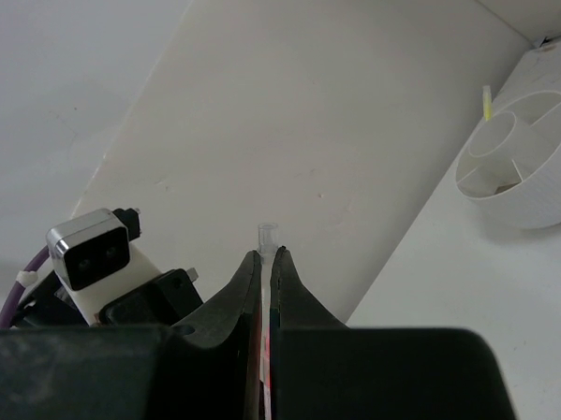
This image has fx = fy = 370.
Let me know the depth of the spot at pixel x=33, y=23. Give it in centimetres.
about 63.1 cm

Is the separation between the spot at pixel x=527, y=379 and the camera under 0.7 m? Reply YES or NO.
YES

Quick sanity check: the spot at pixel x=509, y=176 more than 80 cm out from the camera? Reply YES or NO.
NO

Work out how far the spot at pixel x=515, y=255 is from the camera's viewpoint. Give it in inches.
about 17.7 in

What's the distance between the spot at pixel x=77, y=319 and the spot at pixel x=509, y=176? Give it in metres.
about 0.460 m

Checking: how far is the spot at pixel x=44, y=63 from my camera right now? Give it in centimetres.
about 64.3 cm

